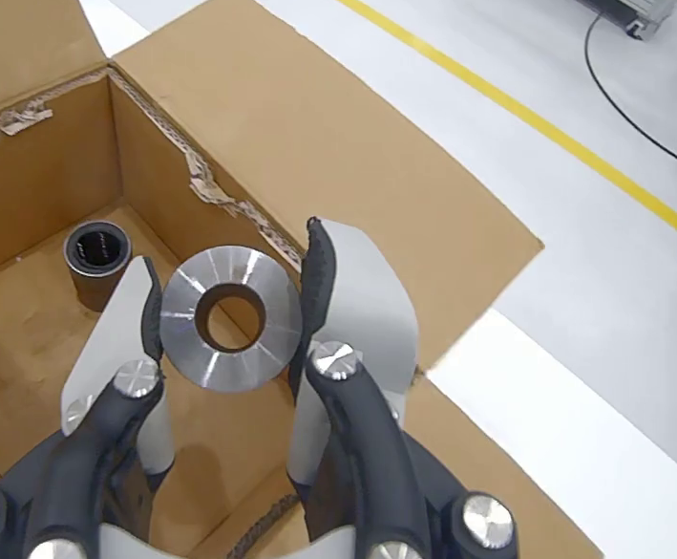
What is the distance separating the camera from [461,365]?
466mm

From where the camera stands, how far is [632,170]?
1.899 metres

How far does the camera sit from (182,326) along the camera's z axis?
0.109 m

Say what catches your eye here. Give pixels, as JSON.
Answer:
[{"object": "dark metal cylinder", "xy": [94, 259]}, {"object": "shiny metal ring", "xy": [233, 332]}]

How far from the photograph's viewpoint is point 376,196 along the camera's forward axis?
0.295 meters

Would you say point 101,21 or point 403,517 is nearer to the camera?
point 403,517

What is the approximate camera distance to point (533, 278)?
1.434m

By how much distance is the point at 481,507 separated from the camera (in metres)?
0.081

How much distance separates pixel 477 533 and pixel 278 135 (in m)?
0.267

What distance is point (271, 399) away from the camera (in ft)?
1.249

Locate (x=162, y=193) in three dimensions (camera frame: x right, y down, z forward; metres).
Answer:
(-0.145, -0.071, 0.354)

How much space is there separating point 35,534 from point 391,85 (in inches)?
73.00

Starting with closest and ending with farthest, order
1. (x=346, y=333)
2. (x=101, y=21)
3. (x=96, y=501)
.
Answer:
(x=96, y=501) < (x=346, y=333) < (x=101, y=21)

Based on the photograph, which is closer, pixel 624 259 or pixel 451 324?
pixel 451 324

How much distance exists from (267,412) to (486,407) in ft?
0.688

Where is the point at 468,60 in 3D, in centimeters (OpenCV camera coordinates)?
(54.2, -92.0, 197.4)

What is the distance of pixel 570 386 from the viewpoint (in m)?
0.493

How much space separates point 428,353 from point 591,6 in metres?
3.095
